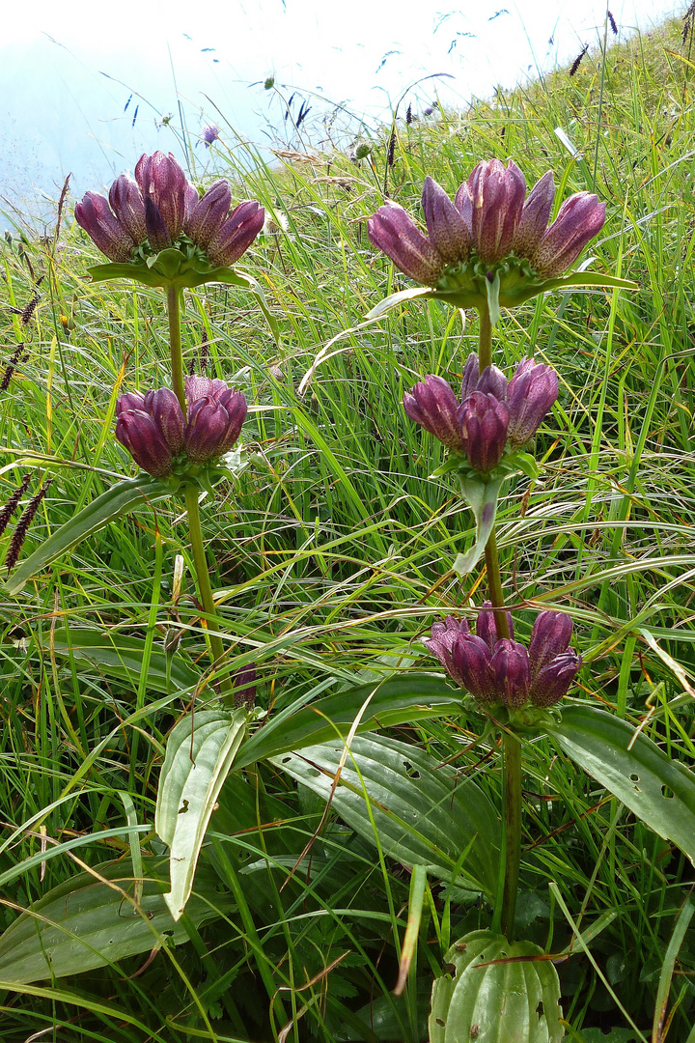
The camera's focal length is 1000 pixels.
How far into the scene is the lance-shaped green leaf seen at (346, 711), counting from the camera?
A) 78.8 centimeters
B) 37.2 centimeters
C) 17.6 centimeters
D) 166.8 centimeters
B
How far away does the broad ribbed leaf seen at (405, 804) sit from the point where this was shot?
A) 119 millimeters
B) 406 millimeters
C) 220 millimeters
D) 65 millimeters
B
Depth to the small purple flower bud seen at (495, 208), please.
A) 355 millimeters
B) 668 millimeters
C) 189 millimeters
A
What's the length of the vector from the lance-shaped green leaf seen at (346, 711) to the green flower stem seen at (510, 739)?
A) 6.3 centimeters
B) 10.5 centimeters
A
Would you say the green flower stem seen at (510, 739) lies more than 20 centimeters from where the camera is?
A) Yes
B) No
A
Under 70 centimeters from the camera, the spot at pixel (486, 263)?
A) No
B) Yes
B
